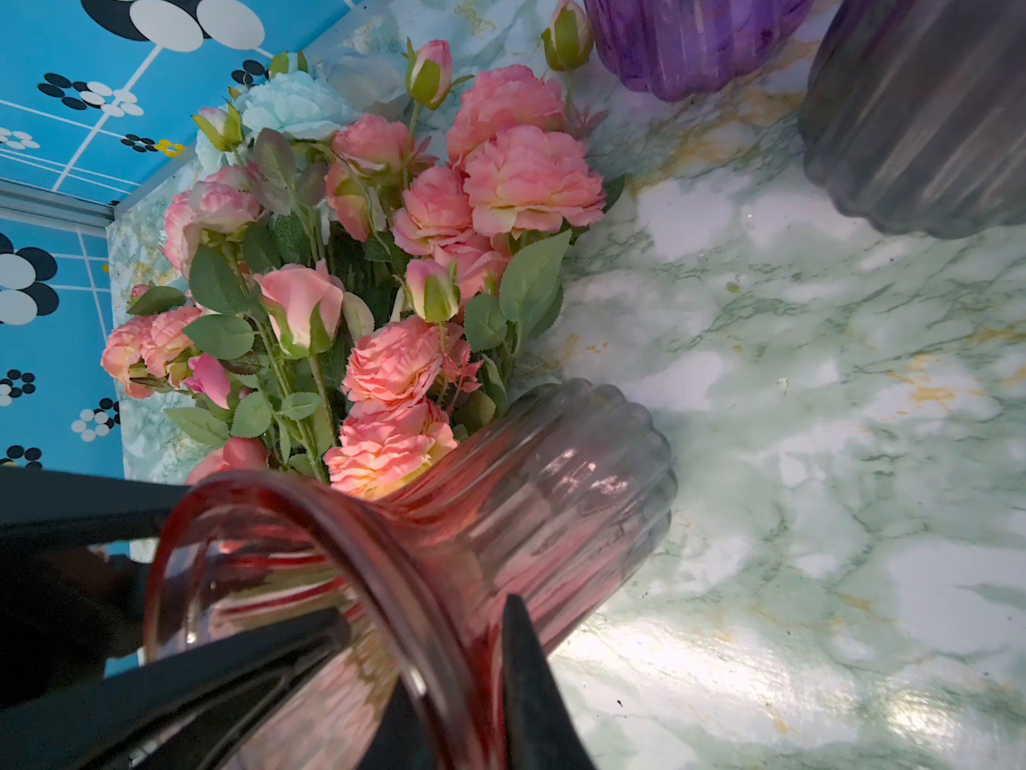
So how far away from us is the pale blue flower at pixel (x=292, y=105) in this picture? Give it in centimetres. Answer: Roughly 24.9 centimetres from the viewpoint.
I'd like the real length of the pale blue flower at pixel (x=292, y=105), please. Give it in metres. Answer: Best guess, 0.073 metres.
